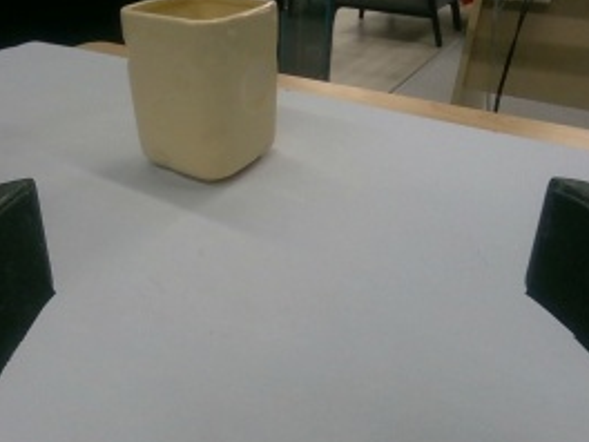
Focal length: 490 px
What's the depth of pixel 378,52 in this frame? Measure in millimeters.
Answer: Approximately 3275 millimeters
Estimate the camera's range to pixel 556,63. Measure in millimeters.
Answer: Approximately 1444 millimeters
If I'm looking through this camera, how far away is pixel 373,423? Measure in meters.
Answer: Approximately 0.193 meters
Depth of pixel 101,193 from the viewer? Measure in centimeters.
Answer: Approximately 32.5 centimeters
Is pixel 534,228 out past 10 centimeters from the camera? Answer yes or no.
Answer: Yes
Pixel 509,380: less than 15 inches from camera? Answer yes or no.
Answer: Yes
